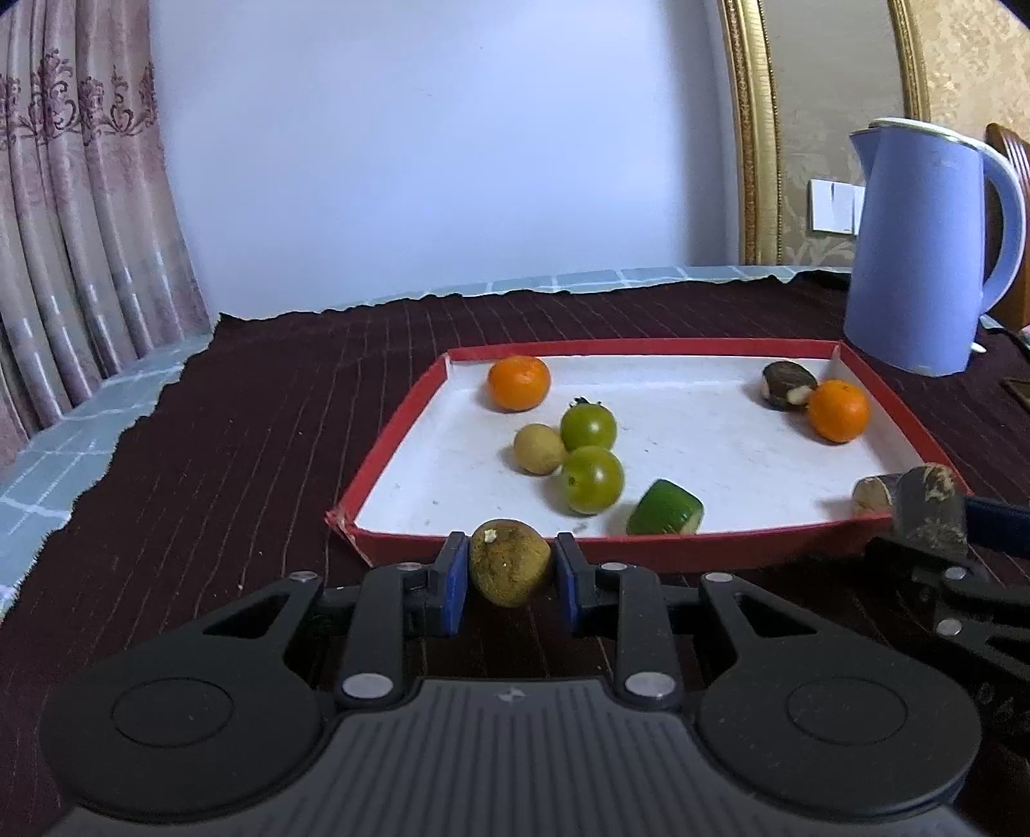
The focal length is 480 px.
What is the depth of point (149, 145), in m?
0.770
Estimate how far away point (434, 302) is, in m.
0.595
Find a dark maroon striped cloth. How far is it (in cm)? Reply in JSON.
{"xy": [212, 498], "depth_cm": 29.4}
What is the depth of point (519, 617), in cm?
19.9
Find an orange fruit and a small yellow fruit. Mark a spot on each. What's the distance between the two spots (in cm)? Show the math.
Orange fruit: pixel (520, 382), depth ≈ 32.6 cm
Small yellow fruit: pixel (538, 445), depth ≈ 26.9 cm
Gap across the image ≈ 4.2 cm
Depth gap = 32.6 - 26.9 = 5.7 cm
Total distance = √(gap across the image² + depth gap²) = √(4.2² + 5.7²) = 7.1 cm
